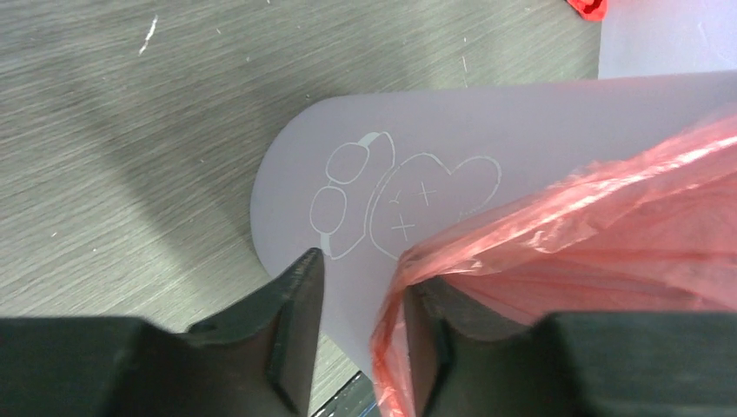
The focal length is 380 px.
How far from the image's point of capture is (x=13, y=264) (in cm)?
20.5

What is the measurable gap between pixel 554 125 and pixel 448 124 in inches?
1.90

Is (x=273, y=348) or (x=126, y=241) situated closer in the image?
(x=273, y=348)

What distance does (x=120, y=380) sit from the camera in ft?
0.106

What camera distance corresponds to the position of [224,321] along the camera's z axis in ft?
0.252

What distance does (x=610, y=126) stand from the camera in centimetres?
12.4

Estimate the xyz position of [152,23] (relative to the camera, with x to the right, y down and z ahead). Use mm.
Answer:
(-127, -111, 218)

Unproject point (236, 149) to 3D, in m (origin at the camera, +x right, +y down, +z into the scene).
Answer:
(-0.095, -0.044, 0.271)

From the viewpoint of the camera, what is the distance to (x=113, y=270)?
0.238 meters

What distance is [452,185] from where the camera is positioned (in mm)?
154

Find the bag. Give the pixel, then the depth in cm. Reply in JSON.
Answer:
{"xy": [591, 226], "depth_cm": 11.4}

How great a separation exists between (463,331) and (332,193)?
0.497 ft

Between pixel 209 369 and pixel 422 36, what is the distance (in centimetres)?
37.6

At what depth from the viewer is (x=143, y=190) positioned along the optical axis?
0.238 metres

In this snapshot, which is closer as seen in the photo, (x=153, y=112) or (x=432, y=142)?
(x=432, y=142)

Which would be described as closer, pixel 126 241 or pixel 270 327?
pixel 270 327

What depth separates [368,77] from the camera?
333 millimetres

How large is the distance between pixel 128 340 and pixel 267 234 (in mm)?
244
